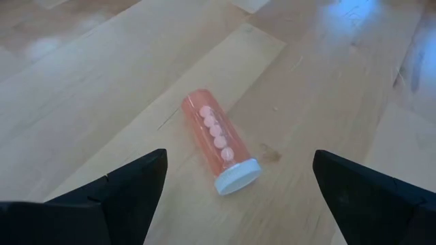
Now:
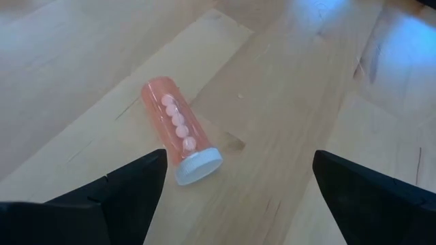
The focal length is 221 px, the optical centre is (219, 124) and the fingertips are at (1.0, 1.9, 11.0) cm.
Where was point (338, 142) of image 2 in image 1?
[378, 155]
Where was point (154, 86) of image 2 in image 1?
[193, 98]
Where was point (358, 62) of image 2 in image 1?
[398, 72]
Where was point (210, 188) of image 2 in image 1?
[249, 198]
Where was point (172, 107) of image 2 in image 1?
[210, 118]
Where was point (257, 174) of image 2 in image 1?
[294, 186]
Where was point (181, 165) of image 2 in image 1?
[222, 175]
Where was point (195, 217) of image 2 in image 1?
[234, 228]
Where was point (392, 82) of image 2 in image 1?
out of view
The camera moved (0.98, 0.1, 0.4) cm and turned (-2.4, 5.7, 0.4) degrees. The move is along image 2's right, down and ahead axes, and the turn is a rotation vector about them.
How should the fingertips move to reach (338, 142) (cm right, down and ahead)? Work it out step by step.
Match in image 1: (378, 155)
Lens distortion: small
With the camera's turn undone = (378, 155) rotated by (2.4, -5.7, -0.4) degrees = (346, 143)
Disparity in x = 346 − 338 = 8 px, too small to triangulate
Estimated depth ≈ 15.9 cm
Right of the camera = (x − centre x) × depth / focal length = (338 − 219) × 15.9 / 221 = 8.6 cm
Down from the camera = (y − centre y) × depth / focal length = (142 − 124) × 15.9 / 221 = 1.3 cm
From the fingertips = (right, down, depth) − fingertips = (8.6, 1.3, 15.9) − (1.0, 1.9, 11.0) = (7.6, -0.6, 4.9) cm
If I closed now, would that point be between the fingertips? no
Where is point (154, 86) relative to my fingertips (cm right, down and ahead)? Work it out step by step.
Match in image 1: (193, 98)
Lens distortion: small
With the camera's turn undone = (193, 98) rotated by (2.4, -5.7, -0.4) degrees = (170, 88)
Disparity in x = 170 − 154 = 16 px
Pixels from centre = 170 − 219 = -49 px
Depth = (focal length × move right − pixels from centre × move ahead) / disparity = (221 × 0.98 − (-49) × 0.4) / 16 = (216.58 − (-19.6)) / 16 = 236.18 / 16 = 14.8 cm
Right of the camera = (x − centre x) × depth / focal length = (154 − 219) × 14.8 / 221 = -4.4 cm
Down from the camera = (y − centre y) × depth / focal length = (86 − 124) × 14.8 / 221 = -2.5 cm
From the fingertips = (right, down, depth) − fingertips = (-4.4, -2.5, 14.8) − (1.0, 1.9, 11.0) = (-5.4, -4.4, 3.8) cm
If I closed now, would that point be between the fingertips? no
